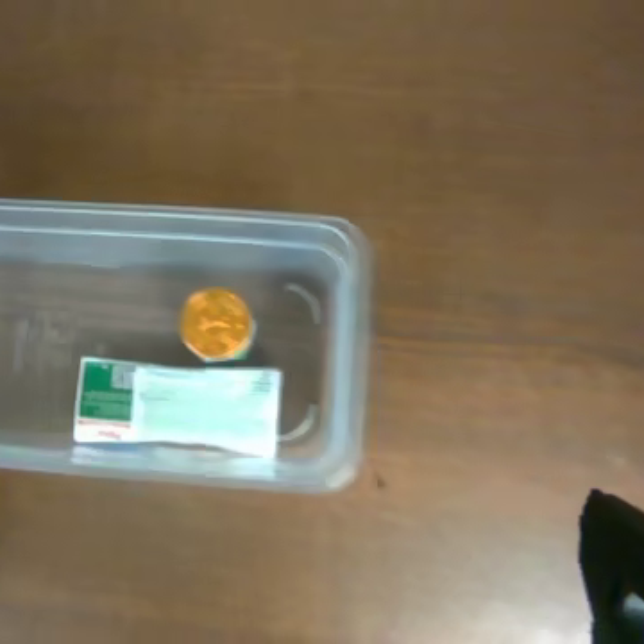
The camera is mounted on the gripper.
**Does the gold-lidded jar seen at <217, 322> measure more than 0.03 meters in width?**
yes

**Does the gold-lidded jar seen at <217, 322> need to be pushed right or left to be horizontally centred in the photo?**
right

